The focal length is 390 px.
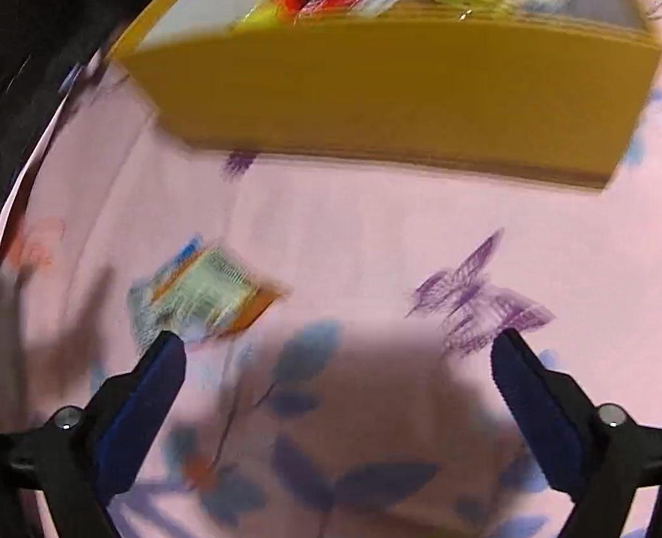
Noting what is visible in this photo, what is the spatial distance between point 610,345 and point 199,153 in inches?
12.94

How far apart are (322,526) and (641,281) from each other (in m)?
0.222

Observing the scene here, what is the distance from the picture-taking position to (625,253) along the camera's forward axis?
0.601 feet

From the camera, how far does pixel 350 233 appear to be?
0.242 metres

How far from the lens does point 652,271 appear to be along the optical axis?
17.3 cm

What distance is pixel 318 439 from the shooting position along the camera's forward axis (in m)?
0.199

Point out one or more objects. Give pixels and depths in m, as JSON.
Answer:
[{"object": "box", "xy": [396, 89], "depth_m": 0.176}, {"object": "loose packets", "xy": [205, 299], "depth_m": 0.216}]

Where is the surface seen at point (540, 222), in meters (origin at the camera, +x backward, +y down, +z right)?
(-0.208, -0.025, 0.123)

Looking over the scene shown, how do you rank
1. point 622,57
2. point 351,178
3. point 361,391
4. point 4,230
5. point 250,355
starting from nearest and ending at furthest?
point 622,57 → point 361,391 → point 250,355 → point 351,178 → point 4,230

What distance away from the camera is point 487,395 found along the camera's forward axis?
0.184 meters

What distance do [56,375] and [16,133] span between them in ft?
0.911

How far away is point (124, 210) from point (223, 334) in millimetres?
166

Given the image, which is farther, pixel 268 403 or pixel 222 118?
pixel 222 118

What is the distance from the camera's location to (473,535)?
0.156 metres

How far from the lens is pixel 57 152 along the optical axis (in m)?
0.383

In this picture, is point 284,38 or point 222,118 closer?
point 284,38

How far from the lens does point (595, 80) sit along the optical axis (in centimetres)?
12.5

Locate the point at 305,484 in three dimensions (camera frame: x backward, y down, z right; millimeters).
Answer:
(-191, 118, -14)
